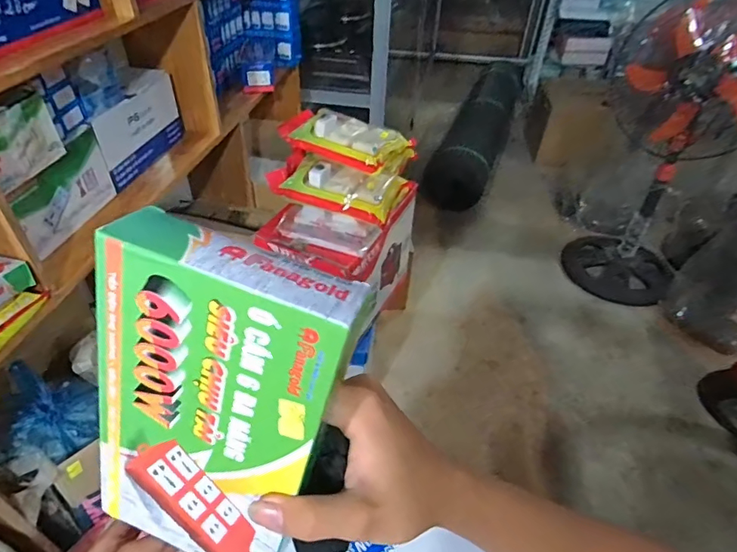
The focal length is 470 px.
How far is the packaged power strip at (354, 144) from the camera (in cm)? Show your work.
Edge pixels: (287, 120), (409, 160)
Real size ≈ 26.7 cm
Apparent size = √((409 - 287)² + (160 - 120)²) = 128 px
Depth = focal length × real size / apparent size = 470 × 26.7 / 128 = 98.0 cm
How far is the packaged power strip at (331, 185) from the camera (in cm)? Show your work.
Edge pixels: (272, 171), (396, 206)
Real size ≈ 25.5 cm
Apparent size = √((396 - 272)² + (206 - 171)²) = 129 px
Depth = focal length × real size / apparent size = 470 × 25.5 / 129 = 92.9 cm
